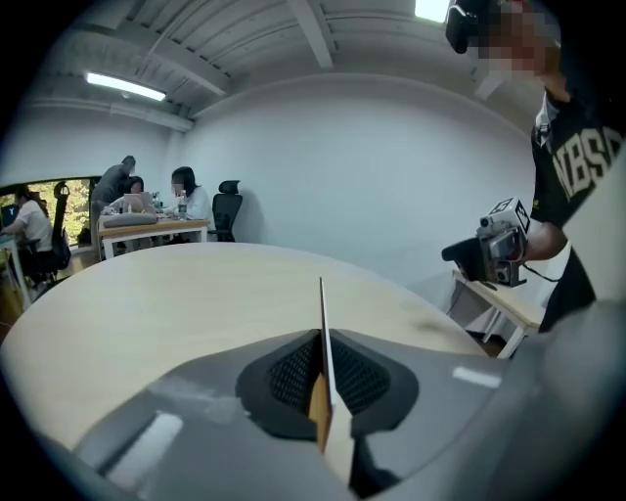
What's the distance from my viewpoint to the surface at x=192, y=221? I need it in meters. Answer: 0.898
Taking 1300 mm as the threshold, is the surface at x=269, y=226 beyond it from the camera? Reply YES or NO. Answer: YES
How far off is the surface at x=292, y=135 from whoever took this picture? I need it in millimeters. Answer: 1366
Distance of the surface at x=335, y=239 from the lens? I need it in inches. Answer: 58.7
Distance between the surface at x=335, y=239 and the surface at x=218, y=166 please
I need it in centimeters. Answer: 197.7
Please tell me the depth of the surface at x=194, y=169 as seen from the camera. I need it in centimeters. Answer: 188.0
